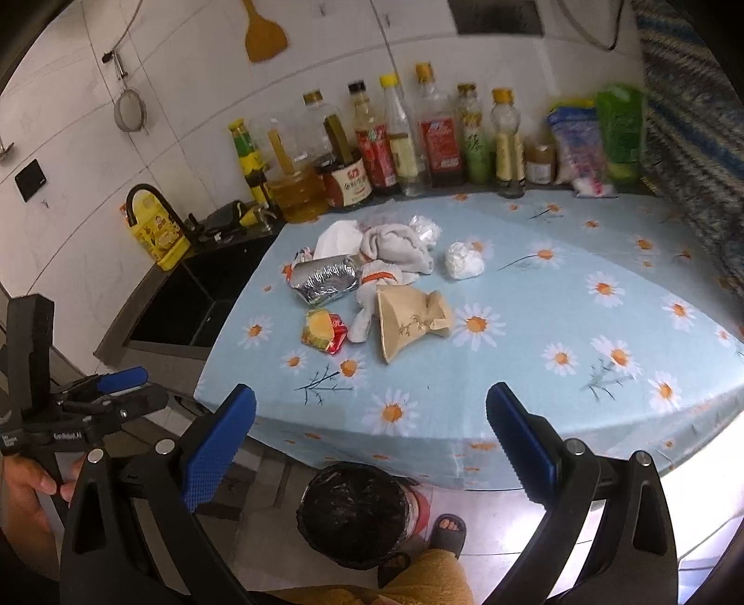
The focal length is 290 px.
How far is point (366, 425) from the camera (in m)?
0.261
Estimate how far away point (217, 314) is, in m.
0.791
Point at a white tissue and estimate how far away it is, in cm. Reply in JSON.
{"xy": [337, 238], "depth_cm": 41.7}
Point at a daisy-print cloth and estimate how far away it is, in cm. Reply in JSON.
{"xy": [535, 354], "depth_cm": 25.2}
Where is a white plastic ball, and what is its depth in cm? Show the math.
Position in the image: (463, 261)
Edge pixels: (457, 241), (469, 278)
Apparent size = √((469 − 457)² + (278 − 241)²) = 39 px
True size ≈ 4.7 cm
Distance = focal length × true size / apparent size = 290 × 4.7 / 39 = 34.9 cm
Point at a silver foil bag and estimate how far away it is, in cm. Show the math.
Position in the image: (326, 279)
Edge pixels: (322, 258), (330, 300)
Apparent size = √((330 − 322)² + (300 − 258)²) = 43 px
True size ≈ 5.5 cm
Distance = focal length × true size / apparent size = 290 × 5.5 / 43 = 37.1 cm
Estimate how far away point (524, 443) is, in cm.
7.7
